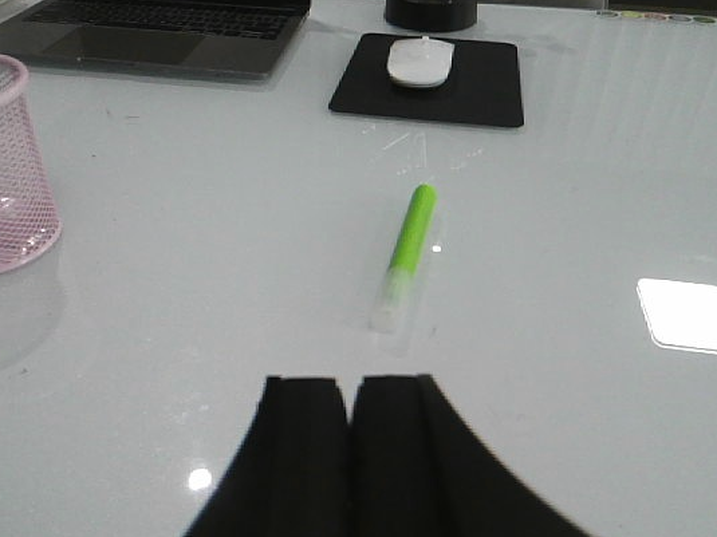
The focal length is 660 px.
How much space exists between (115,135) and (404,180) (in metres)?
0.227

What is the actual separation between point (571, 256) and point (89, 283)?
281mm

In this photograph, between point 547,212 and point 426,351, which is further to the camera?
point 547,212

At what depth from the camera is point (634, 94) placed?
1.983ft

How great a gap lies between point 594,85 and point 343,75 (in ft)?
0.768

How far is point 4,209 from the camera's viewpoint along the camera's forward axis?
1.164ft

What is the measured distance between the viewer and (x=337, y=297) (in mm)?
363

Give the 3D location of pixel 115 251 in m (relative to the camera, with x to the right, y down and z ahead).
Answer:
(-0.144, -0.010, 0.389)

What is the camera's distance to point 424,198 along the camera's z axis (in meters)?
0.429

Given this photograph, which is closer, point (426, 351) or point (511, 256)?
point (426, 351)

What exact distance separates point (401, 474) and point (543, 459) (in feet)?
0.707

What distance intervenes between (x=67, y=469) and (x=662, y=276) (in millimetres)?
327

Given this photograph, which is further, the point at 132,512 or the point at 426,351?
the point at 426,351

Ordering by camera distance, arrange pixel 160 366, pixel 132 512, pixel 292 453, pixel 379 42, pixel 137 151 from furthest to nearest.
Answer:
pixel 379 42 → pixel 137 151 → pixel 160 366 → pixel 132 512 → pixel 292 453

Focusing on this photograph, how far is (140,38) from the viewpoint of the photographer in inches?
25.69

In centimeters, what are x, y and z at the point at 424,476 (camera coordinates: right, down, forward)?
(0.9, 2.8, 8.9)

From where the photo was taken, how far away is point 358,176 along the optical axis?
470 mm

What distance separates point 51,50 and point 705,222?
22.69 inches

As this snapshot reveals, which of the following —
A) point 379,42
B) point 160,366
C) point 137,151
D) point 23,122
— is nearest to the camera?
point 160,366

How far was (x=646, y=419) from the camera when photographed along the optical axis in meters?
0.305

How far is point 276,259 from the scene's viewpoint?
0.388m

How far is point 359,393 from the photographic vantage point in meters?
0.109

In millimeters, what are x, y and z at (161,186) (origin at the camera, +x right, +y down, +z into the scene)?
(-135, -56, 449)
